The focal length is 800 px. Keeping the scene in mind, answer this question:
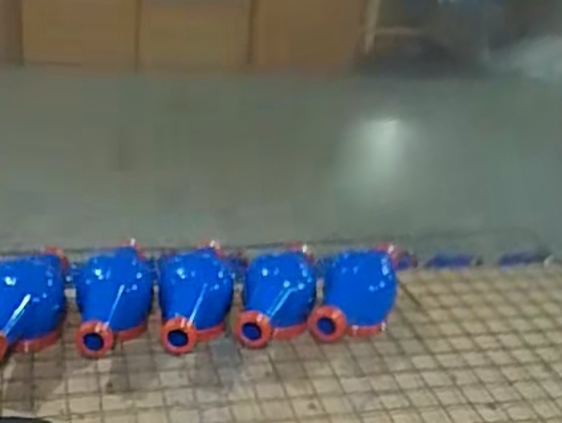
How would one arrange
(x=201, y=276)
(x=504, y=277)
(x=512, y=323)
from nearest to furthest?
(x=201, y=276), (x=512, y=323), (x=504, y=277)

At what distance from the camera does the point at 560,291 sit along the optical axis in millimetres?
1141

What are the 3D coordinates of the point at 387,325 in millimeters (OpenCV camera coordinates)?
(134, 144, 1021)

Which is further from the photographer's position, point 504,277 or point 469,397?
point 504,277

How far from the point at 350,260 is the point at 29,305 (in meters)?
0.39

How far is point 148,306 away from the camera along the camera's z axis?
3.257ft

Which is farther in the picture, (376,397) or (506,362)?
(506,362)

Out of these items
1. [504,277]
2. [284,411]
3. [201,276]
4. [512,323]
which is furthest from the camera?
[504,277]

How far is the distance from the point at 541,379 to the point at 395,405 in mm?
198

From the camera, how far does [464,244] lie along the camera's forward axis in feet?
4.45

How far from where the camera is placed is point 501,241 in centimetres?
137.2

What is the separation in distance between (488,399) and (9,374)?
54.4 cm

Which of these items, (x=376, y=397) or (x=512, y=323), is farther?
(x=512, y=323)

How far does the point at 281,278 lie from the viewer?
3.204ft

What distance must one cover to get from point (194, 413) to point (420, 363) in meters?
0.29

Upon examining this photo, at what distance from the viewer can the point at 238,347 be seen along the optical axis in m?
0.96

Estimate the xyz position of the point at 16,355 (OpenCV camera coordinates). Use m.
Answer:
(-0.301, 0.164, 0.892)

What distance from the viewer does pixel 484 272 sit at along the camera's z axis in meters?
1.20

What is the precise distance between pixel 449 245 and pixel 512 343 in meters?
0.33

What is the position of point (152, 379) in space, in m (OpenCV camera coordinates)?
(-0.147, 0.192, 0.902)

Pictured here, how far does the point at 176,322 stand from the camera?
34.57 inches

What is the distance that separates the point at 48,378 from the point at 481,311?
568 mm

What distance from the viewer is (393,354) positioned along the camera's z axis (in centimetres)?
97.9
